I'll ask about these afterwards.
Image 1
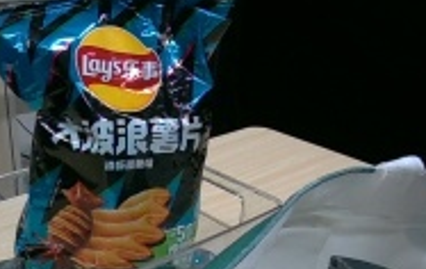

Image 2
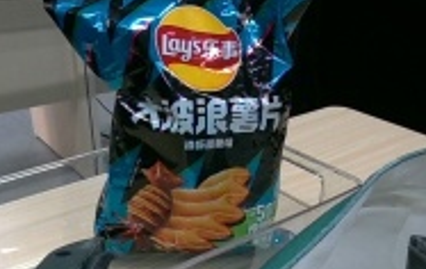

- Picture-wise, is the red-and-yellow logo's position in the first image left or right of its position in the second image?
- left
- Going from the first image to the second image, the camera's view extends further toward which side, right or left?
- left
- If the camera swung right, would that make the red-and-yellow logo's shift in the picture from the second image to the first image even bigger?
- yes
